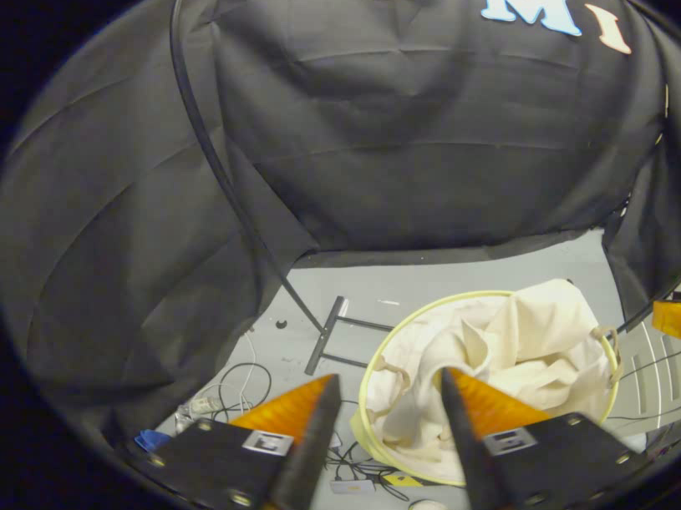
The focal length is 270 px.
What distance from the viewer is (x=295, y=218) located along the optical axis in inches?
39.86

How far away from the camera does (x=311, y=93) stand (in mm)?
634

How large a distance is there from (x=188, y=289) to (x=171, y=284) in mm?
74

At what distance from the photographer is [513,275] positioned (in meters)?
0.906

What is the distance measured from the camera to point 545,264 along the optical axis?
88.7 centimetres

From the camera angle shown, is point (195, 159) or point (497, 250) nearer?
point (195, 159)

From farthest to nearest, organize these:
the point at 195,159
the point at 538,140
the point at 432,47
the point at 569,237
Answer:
the point at 569,237
the point at 195,159
the point at 538,140
the point at 432,47

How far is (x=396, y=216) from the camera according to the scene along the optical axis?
3.147ft

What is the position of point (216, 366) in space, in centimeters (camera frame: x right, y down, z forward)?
(-54.7, 53.6, 96.7)

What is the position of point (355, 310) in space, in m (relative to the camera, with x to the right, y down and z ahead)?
(0.054, 0.241, 1.008)

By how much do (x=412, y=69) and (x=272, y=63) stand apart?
0.398 metres

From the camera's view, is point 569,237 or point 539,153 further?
point 569,237

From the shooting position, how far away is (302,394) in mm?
134

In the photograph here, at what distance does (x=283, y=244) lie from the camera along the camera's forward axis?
3.559ft

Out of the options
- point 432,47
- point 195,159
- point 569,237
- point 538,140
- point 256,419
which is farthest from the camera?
point 569,237

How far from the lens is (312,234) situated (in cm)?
112.4

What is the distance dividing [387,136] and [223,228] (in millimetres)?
642

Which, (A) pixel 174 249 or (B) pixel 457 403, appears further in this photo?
(A) pixel 174 249

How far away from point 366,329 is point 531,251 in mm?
796

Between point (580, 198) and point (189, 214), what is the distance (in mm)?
1417

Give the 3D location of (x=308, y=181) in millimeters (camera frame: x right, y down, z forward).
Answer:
(-115, -284, 886)

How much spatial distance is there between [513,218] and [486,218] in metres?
0.125

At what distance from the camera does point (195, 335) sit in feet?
2.848
